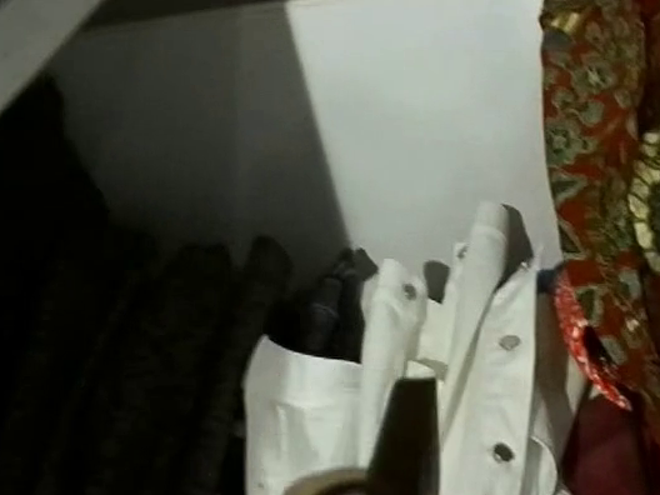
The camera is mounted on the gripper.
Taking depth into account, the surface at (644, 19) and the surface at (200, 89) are 44.2 cm apart.
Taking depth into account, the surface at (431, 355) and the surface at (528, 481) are 16.6 cm apart.
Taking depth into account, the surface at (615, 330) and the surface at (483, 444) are 13.7 cm apart.
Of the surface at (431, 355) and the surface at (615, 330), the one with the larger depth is the surface at (431, 355).
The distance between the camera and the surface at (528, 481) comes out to 68.5 cm.
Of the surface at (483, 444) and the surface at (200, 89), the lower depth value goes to the surface at (483, 444).
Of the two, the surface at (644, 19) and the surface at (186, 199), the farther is the surface at (186, 199).
